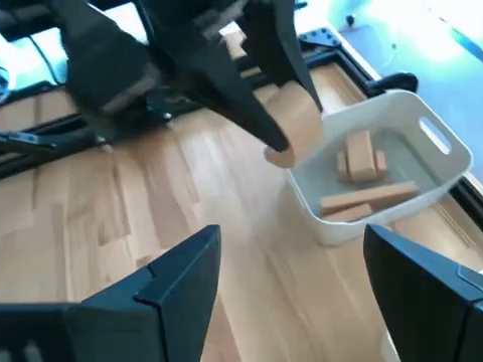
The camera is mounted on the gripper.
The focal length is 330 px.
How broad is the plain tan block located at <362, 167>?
3.2 centimetres.
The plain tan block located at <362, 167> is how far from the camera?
40.8 centimetres.
